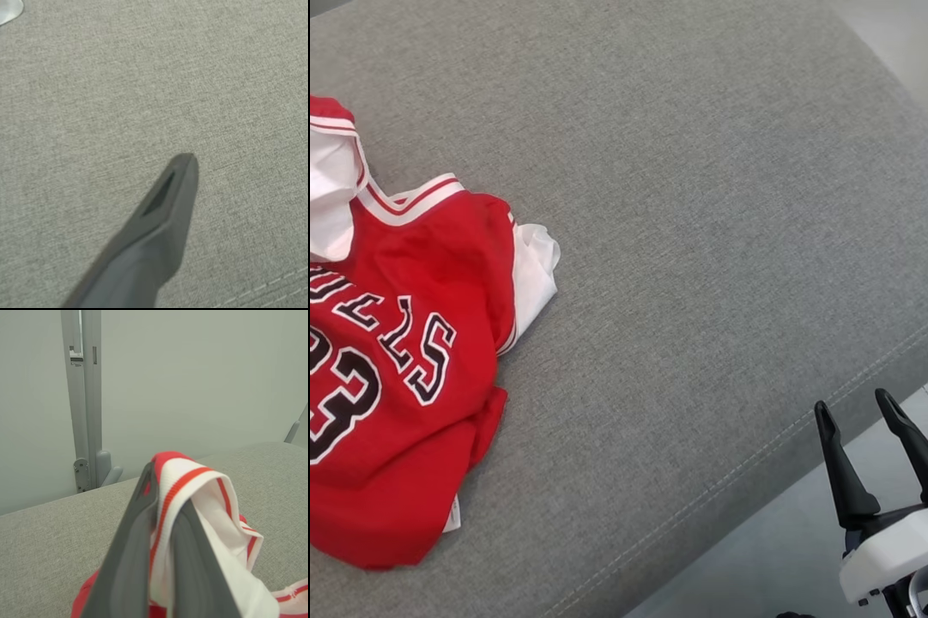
- Could you check if point (35, 24) is closer to the camera than 52 centimeters?
- yes
- Quick check: how far is point (302, 158) from the cushion at (268, 47)? Report lengths in cm.
- roughly 7.6 centimeters
- Can you tell how far the cushion at (268, 47) is from the camera? Report lengths in cm.
- 21.9 centimeters or so.
- Along the viewing direction, how far away is point (302, 158)? Report lengths in cm.
- About 17.9 centimeters from the camera.
- Note to self: check how much farther point (148, 32) is from the camera than point (282, 127). Report lengths in cm.
- 5.4 centimeters more distance.
- Depth reading at point (174, 192)? Report lengths in cm.
- 9.6 centimeters or so.
